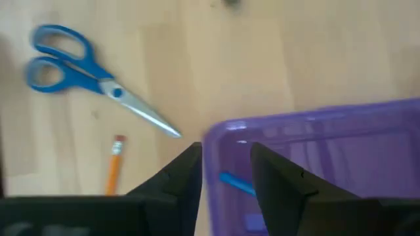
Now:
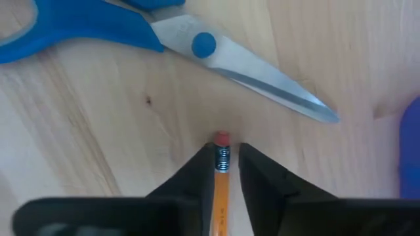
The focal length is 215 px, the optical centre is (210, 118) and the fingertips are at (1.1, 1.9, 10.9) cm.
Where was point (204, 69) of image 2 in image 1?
[118, 103]
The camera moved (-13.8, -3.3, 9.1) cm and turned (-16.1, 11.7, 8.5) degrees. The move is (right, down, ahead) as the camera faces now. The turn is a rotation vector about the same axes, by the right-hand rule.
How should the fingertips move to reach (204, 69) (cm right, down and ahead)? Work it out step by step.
Same point in image 1: (118, 103)
Lens distortion: small
Corrected for the turn = (118, 103) rotated by (16.1, -11.7, -8.5) degrees = (46, 54)
Disparity in x = 46 - 204 = -158 px
Pixels from centre = 46 - 210 = -164 px
Depth = (focal length * move right - pixels from centre * move ahead) / disparity = (215 * (-13.8) - (-164) * 9.1) / (-158) = (-2967 - (-1492.4)) / (-158) = -1474.6 / (-158) = 9.3 cm
Right of the camera = (x - centre x) * depth / focal length = (204 - 210) * 9.3 / 215 = -0.3 cm
Down from the camera = (y - centre y) * depth / focal length = (69 - 118) * 9.3 / 215 = -2.1 cm
Offset = (right, down, depth) - fingertips = (-0.3, -2.1, 9.3) - (1.1, 1.9, 10.9) = (-1.4, -4.0, -1.6) cm
Would the fingertips close on that exact spot? no
